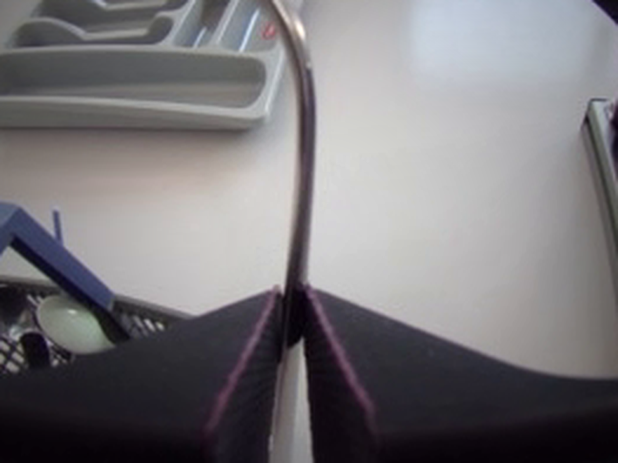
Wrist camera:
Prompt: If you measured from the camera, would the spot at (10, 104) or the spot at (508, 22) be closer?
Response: the spot at (10, 104)

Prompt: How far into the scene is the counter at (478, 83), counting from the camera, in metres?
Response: 0.487 m

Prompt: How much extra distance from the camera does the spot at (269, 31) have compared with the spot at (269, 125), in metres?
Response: 0.081 m

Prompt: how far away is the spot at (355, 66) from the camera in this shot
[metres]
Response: 0.519 m

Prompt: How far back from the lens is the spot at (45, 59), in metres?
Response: 0.521 m

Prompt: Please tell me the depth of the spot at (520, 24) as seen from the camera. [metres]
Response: 0.537 m

